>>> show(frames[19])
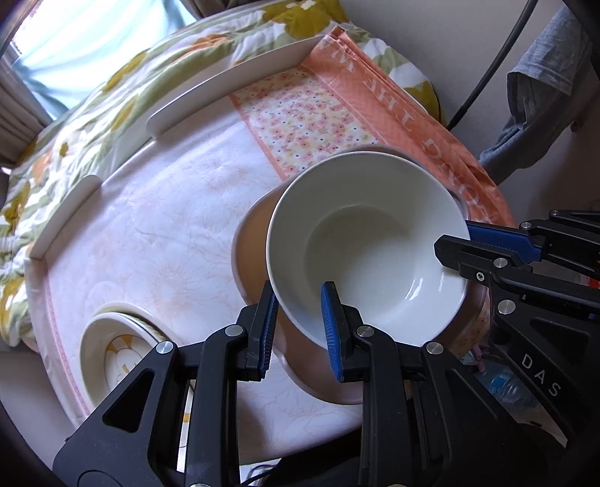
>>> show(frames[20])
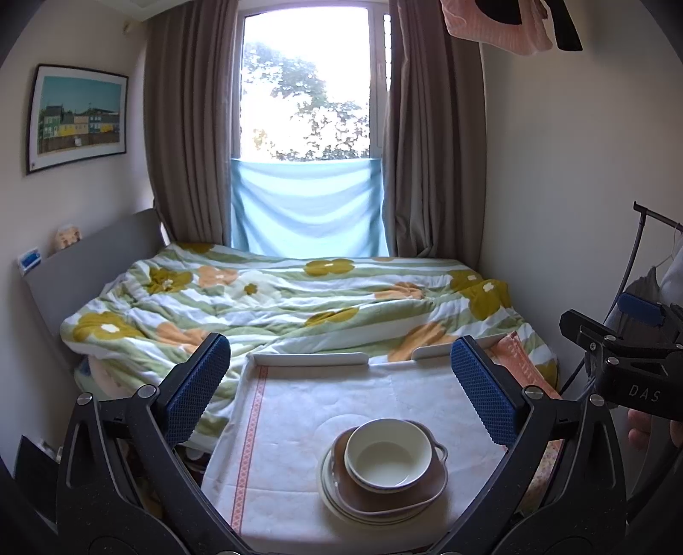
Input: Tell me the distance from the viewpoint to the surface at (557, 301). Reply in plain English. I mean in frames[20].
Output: Close to 83.6 cm.
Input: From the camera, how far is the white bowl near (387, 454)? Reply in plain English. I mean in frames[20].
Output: Around 30.4 cm.
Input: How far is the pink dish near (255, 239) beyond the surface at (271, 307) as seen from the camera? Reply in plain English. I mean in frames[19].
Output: Roughly 4.5 cm farther from the camera.
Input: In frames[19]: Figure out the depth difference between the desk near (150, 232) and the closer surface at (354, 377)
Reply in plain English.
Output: That's about 15.0 cm.
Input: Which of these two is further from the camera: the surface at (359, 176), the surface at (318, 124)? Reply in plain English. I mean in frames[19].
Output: The surface at (318, 124), it's more distant.
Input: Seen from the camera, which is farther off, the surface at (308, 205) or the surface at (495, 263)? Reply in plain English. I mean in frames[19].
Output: That would be the surface at (308, 205).
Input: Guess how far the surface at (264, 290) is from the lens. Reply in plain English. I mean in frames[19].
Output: Its depth is about 10.2 cm.
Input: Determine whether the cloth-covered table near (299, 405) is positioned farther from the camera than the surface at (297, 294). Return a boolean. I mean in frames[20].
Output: False
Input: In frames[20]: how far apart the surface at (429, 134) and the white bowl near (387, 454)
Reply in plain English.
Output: About 146.5 cm, straight-line.
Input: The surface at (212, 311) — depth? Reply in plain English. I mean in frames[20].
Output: About 104.2 cm from the camera.
